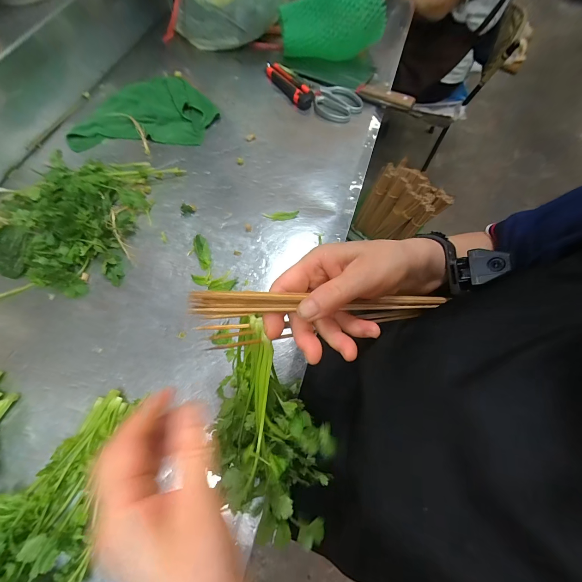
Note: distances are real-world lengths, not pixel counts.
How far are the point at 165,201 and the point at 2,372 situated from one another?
331 mm

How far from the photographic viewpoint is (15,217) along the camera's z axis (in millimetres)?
433

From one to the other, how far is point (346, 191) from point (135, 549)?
511mm

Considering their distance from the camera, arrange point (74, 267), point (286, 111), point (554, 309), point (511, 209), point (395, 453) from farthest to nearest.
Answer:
point (511, 209) > point (286, 111) > point (74, 267) > point (395, 453) > point (554, 309)

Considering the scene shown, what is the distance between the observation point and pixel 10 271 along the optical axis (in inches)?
16.35

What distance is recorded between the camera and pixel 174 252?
17.69 inches

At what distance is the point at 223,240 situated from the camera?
0.46 m

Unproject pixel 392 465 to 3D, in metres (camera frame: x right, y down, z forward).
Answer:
(0.074, 0.128, 0.203)

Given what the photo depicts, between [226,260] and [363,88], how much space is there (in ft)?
1.60

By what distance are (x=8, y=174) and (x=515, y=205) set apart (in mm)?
1973

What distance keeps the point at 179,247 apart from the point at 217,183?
150 mm

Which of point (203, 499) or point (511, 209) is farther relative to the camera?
point (511, 209)

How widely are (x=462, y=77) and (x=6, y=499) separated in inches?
58.29

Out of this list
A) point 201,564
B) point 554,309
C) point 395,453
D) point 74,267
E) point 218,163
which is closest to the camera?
point 201,564

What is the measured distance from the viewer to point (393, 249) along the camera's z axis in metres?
0.21

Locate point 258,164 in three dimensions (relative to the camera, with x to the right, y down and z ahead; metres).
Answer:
(-0.063, -0.245, 0.537)

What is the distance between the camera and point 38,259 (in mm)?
406

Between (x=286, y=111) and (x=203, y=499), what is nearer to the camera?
(x=203, y=499)

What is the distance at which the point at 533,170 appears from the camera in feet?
4.71

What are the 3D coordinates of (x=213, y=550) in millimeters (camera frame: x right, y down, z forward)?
(-38, 128, 137)

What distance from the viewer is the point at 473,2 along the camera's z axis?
73.2cm

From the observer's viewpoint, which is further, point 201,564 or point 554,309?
point 554,309

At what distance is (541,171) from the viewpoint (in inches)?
56.85
